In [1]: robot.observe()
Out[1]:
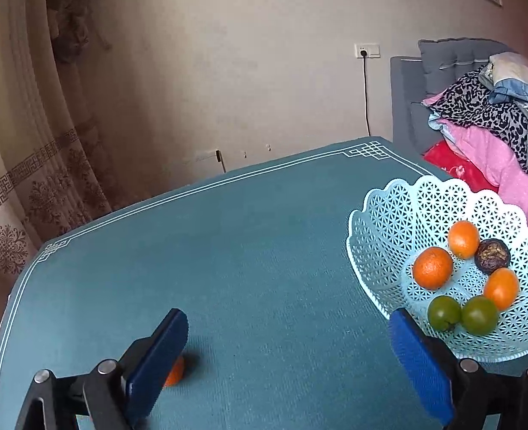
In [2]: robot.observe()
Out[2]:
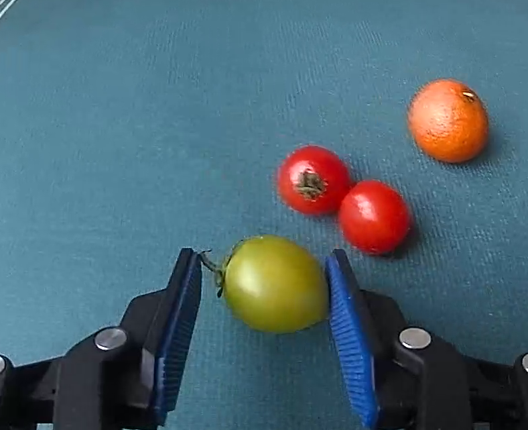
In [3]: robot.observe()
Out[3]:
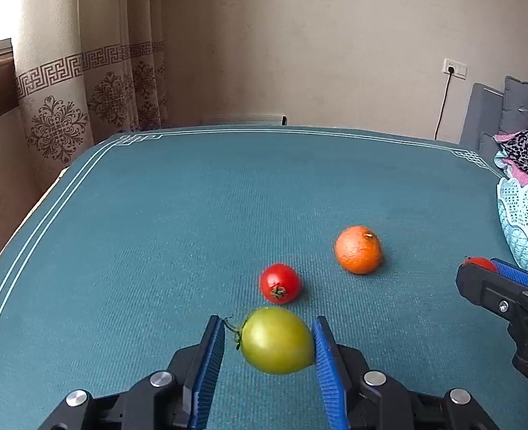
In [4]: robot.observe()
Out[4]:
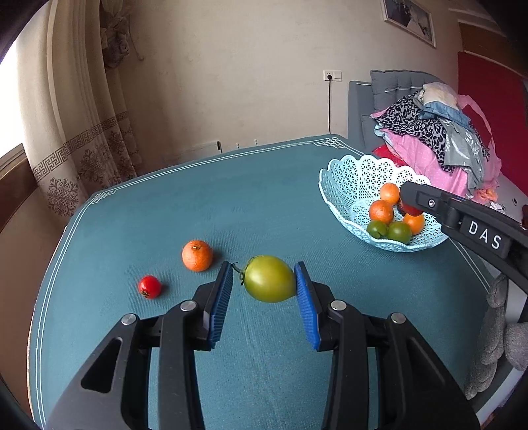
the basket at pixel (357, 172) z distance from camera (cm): 32.7
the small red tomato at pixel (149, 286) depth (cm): 20.5
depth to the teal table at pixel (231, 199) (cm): 35.6
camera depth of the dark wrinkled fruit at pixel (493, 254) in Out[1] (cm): 18.3
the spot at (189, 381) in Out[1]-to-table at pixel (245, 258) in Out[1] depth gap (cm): 10.9
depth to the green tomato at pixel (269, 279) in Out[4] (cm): 10.6
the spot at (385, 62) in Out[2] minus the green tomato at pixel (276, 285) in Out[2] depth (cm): 12.3
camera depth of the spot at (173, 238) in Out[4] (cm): 29.0
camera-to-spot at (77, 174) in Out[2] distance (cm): 18.2
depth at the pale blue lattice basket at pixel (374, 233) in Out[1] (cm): 23.7
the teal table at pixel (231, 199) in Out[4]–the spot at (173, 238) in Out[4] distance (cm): 12.4
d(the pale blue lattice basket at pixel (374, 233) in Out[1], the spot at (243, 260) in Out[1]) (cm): 14.3
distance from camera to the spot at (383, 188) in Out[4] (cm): 29.5
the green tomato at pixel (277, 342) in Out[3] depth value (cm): 10.1
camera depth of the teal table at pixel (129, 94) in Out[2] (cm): 21.5
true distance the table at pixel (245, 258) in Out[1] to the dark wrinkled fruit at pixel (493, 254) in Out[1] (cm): 26.6
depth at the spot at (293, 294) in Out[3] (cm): 19.7
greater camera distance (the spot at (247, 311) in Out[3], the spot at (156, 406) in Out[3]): spot at (247, 311) in Out[3]
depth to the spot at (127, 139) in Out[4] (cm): 107.0
